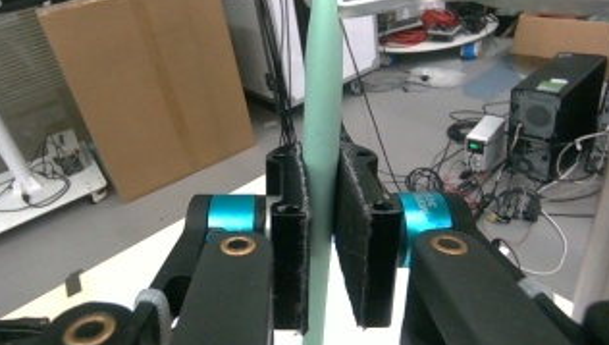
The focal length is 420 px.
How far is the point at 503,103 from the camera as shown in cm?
221.9

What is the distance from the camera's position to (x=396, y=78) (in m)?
2.724

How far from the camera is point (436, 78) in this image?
2625 mm

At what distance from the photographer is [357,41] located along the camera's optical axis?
2.501 meters

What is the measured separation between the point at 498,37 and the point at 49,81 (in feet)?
9.595

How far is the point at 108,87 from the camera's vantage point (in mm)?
1710

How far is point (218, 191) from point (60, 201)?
2.396ft

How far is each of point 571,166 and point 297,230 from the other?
72.81 inches

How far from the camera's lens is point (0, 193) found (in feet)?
6.500

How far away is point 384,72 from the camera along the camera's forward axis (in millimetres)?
2814

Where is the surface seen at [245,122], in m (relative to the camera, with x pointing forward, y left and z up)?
(2.157, 0.308, 0.260)

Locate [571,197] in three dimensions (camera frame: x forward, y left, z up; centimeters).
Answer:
(160.8, -97.7, -9.1)

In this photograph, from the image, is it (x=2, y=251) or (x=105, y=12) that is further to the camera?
(x=2, y=251)

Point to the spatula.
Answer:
[322, 78]

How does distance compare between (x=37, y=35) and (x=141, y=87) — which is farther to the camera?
(x=37, y=35)

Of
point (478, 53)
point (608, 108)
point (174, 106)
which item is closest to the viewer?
point (608, 108)

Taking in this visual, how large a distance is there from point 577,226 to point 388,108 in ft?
3.718

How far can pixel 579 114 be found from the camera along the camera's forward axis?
5.083 ft
